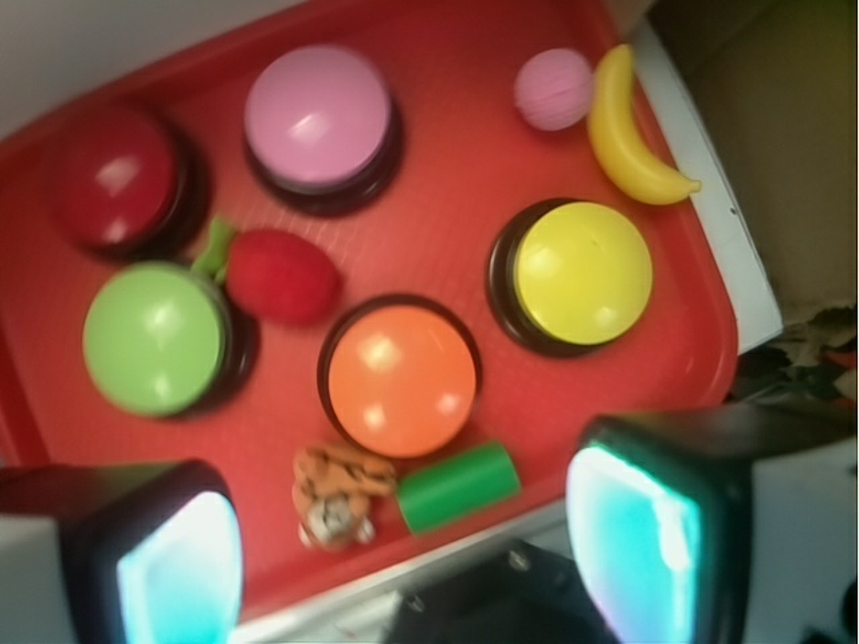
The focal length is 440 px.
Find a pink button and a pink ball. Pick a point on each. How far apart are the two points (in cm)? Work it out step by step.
Pink button: at (318, 117), depth ≈ 21.7 cm
Pink ball: at (554, 90), depth ≈ 22.5 cm
Gap across the image ≈ 12.3 cm
Depth gap = 22.5 − 21.7 = 0.8 cm
Straight-line distance = √(gap across the image² + depth gap²) = √(12.3² + 0.8²) = 12.3 cm
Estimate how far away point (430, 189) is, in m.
0.25
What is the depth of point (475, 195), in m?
0.25
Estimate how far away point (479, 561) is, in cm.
23.9
